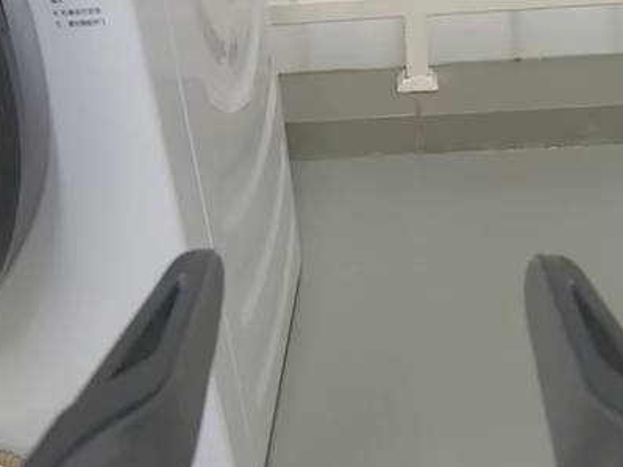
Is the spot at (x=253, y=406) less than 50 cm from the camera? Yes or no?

no

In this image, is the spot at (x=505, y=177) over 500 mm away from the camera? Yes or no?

yes

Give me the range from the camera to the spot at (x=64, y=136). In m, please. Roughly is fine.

0.46 m

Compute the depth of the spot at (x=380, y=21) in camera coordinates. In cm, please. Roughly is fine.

122 cm

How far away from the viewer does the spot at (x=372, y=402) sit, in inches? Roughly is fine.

30 in

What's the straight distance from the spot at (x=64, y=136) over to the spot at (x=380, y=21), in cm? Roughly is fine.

86 cm

